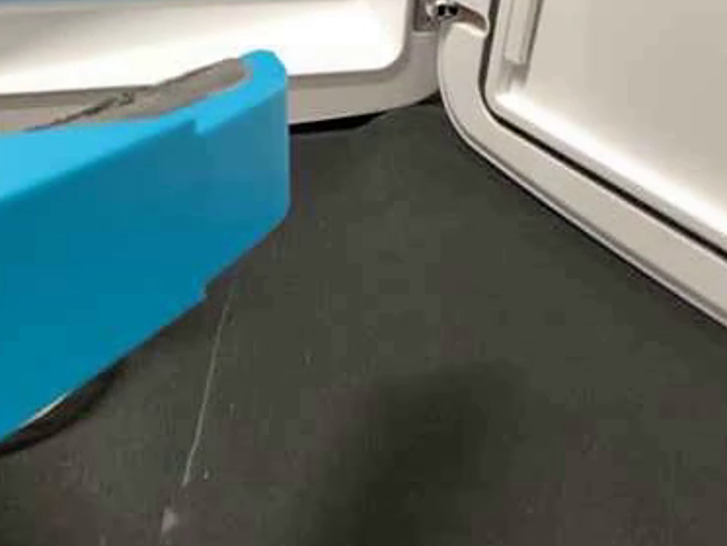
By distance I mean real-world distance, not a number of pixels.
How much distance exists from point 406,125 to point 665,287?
13.1 centimetres

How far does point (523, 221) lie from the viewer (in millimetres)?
333

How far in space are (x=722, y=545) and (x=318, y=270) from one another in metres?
0.150

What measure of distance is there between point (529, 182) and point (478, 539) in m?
0.159

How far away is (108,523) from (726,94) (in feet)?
0.722

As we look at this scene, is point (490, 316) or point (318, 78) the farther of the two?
point (318, 78)

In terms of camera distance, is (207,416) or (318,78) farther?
(318,78)

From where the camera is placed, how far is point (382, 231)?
0.326m

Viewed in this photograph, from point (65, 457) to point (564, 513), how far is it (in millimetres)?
142

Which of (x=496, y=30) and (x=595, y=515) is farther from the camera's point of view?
(x=496, y=30)

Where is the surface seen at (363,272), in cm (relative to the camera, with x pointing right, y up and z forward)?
(0.0, 0.0, 30.8)

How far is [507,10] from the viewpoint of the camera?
31.3 cm

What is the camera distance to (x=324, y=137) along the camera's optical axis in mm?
371

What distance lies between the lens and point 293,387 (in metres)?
0.268

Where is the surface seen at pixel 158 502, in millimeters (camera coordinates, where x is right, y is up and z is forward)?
(-57, -63, 236)

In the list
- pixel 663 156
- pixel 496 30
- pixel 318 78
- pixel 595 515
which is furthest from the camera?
pixel 318 78

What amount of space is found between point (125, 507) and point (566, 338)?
0.149 metres

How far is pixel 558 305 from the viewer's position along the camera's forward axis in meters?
0.300

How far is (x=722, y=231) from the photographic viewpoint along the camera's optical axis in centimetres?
28.2

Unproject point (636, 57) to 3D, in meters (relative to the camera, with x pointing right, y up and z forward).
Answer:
(0.090, 0.072, 0.286)

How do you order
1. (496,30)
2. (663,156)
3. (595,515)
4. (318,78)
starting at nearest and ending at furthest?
(595,515) < (663,156) < (496,30) < (318,78)

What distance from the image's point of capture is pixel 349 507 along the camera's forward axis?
0.238 metres

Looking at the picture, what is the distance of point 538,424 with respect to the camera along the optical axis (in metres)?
0.262
